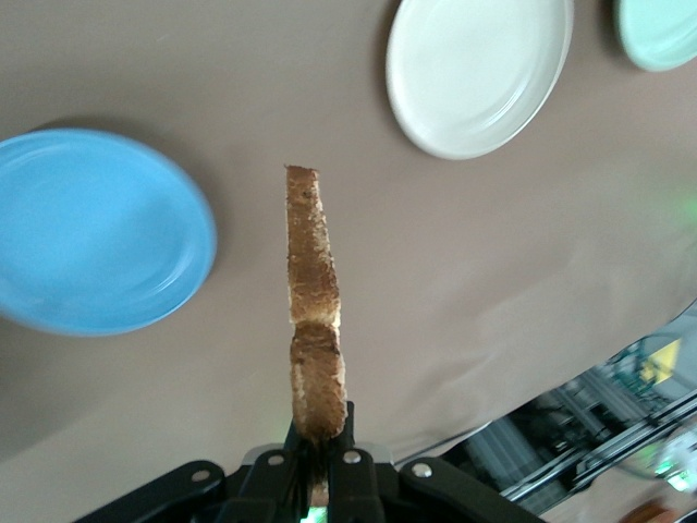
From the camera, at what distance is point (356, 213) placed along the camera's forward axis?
0.475 meters

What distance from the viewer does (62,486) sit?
0.534m

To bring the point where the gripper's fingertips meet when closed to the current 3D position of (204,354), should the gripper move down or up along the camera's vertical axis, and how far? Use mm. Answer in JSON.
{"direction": "down", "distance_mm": 44}

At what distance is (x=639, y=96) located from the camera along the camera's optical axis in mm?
527

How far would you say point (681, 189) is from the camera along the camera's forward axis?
2.162 ft

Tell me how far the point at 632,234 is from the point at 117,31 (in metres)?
0.740

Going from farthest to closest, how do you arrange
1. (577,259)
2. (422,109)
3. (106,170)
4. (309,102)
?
(577,259), (422,109), (309,102), (106,170)

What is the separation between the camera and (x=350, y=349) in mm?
587

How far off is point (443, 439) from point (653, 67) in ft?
2.226

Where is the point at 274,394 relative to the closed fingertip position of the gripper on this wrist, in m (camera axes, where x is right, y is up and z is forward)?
(-0.096, -0.116, 0.419)

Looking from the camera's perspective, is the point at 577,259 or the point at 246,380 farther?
the point at 577,259

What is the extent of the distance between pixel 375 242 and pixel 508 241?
0.670ft

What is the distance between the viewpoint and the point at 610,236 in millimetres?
660

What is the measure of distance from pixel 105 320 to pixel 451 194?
40.2cm

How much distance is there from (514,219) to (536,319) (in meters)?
0.230

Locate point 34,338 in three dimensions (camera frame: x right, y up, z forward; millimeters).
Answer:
(-318, -72, 418)

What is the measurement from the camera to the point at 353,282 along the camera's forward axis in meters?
0.527

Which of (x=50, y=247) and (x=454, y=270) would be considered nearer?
(x=50, y=247)

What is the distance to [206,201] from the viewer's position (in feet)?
1.333

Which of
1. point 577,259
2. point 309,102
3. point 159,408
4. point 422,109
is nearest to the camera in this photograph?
point 309,102

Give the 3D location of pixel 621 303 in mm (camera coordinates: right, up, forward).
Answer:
(502, -69, 781)

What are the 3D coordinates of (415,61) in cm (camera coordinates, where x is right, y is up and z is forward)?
(6.0, 19.2, 39.4)

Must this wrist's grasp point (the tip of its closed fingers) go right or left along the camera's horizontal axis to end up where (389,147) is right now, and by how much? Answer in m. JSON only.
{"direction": "right", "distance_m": 0.050}

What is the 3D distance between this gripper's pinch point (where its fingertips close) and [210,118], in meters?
0.303

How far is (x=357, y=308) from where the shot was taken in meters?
0.552

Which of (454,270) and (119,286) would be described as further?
(454,270)

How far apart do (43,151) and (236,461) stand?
1.618ft
